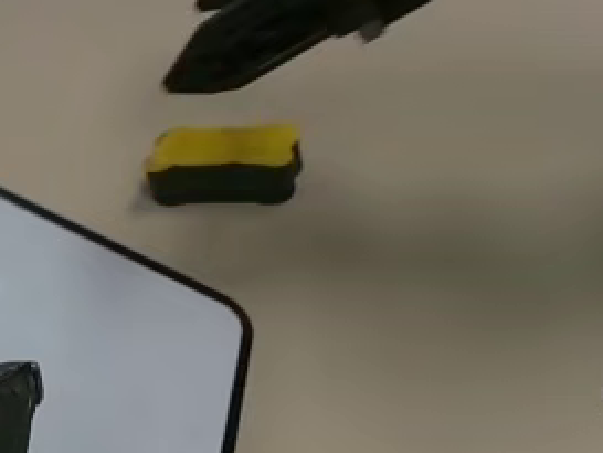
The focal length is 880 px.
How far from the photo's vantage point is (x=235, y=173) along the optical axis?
1.276 feet

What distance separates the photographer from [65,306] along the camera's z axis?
0.267m

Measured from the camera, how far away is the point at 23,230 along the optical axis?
11.06 inches

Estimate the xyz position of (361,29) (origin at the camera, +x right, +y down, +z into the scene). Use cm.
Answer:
(2.1, -7.1, 32.8)

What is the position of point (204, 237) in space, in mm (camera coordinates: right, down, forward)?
(-42, 6, 376)

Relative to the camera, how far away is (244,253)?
0.363 m

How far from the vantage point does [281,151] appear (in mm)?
392

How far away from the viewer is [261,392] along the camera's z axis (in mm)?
293

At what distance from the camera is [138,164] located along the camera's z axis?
43.2 cm

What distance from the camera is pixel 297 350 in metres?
0.310

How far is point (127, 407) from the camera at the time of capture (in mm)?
251

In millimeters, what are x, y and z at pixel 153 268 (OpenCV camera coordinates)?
(-51, 15, 298)
